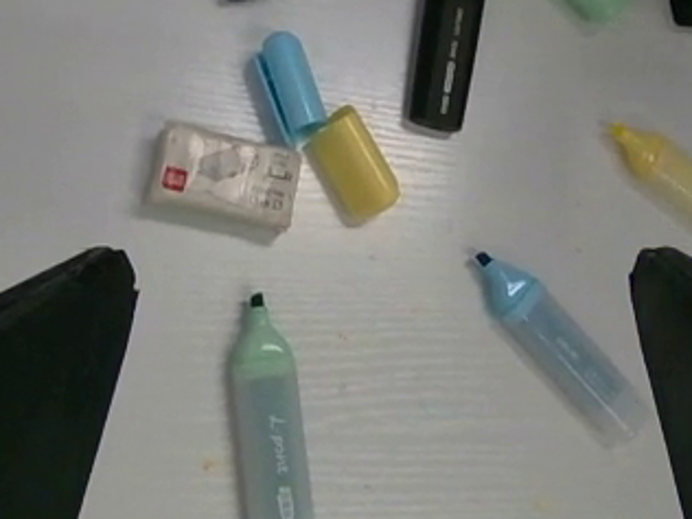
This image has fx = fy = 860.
Estimate the camera's range to the point at (93, 362). In cm, please. Format: JSON
=> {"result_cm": 14.0}
Estimate the camera's range to the point at (358, 204). In cm, please. Format: JSON
=> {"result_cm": 34.3}
Estimate the distance from the camera to the point at (9, 68). In cm, please. Format: JSON
=> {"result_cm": 32.0}
